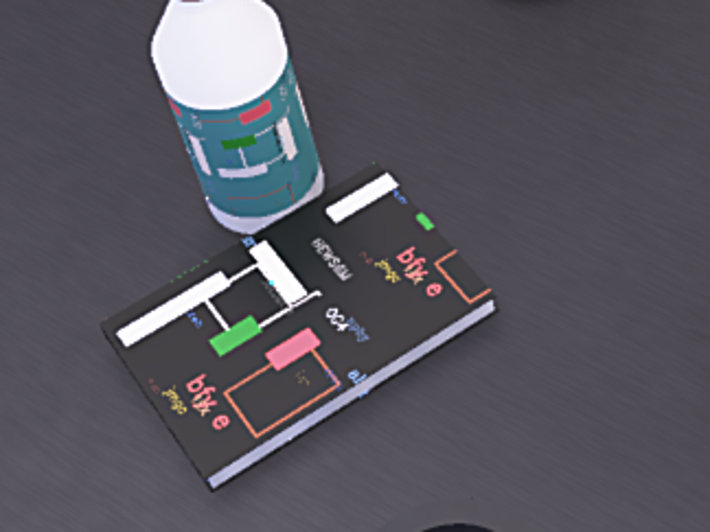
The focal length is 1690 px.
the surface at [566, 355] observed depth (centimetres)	89.6
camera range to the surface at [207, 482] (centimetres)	88.7
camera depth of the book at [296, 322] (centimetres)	92.1
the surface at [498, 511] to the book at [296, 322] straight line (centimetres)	18.1
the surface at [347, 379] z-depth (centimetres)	89.4
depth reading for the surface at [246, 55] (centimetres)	88.1
